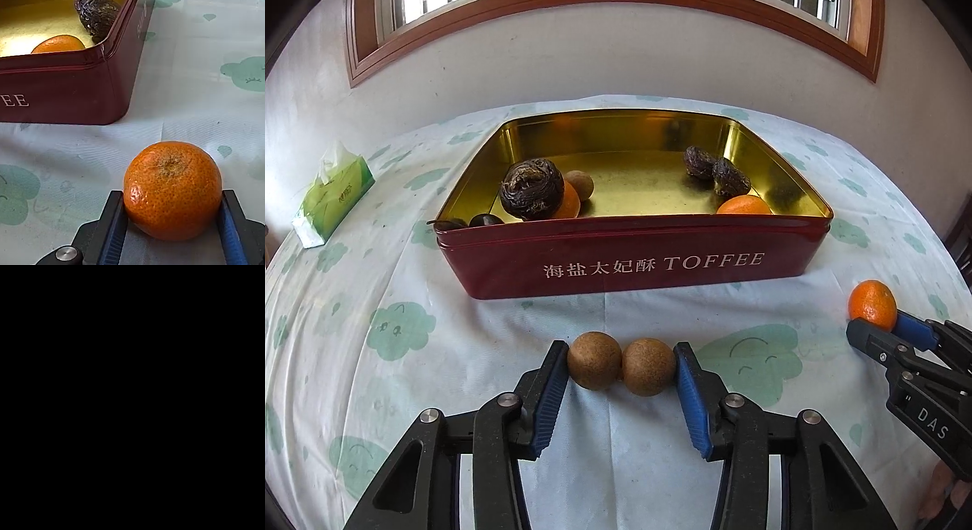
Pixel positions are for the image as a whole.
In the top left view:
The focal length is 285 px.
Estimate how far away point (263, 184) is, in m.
0.134
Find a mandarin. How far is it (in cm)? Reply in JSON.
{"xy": [173, 190], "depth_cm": 10.2}
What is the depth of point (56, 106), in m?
0.152
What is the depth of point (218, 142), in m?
0.151
